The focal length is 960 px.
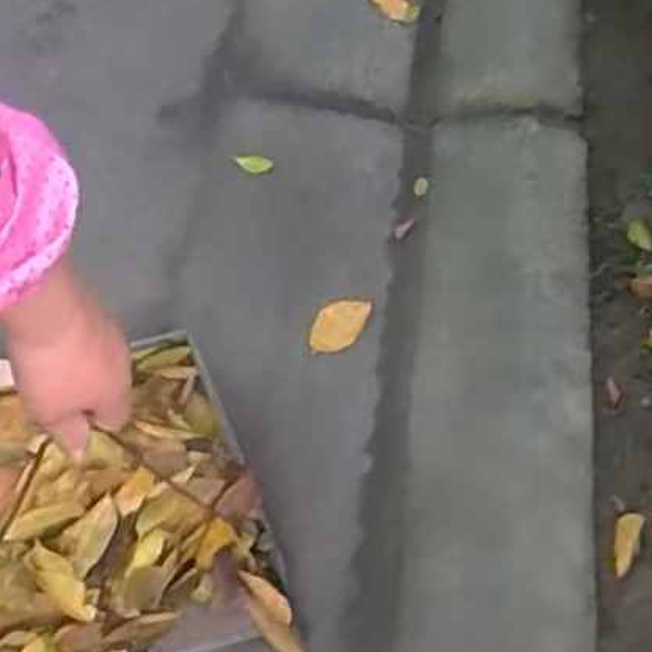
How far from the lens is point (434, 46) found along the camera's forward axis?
1564 millimetres

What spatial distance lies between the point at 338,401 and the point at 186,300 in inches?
9.05

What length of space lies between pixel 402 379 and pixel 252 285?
0.225m

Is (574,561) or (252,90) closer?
(574,561)

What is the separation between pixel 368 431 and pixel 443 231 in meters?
0.305

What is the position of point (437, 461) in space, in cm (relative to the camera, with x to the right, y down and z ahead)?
(13.0, 15.7, 116.5)

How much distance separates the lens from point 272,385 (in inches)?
46.88

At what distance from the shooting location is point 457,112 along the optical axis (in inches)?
55.05

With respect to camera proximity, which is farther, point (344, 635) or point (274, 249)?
point (274, 249)

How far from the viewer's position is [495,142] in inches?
52.62

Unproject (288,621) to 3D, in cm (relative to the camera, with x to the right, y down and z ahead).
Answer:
(-4.1, 30.6, 103.0)

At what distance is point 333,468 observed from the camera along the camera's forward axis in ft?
3.777

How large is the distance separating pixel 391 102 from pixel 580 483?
2.208ft

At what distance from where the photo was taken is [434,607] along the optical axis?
1.073 metres

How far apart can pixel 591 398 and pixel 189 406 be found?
0.486 meters

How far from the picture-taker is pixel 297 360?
121.2cm

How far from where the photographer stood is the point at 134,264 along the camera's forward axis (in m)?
1.213

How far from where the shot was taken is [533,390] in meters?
1.197

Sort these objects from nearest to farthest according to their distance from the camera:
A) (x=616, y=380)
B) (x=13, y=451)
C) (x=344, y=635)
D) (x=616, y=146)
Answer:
(x=13, y=451) → (x=344, y=635) → (x=616, y=380) → (x=616, y=146)

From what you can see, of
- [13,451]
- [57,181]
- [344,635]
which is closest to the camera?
[57,181]

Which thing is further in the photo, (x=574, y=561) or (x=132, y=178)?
(x=132, y=178)

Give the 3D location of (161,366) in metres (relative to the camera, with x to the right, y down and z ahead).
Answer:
(-0.182, 0.044, 1.051)

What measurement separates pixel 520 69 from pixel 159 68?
21.73 inches
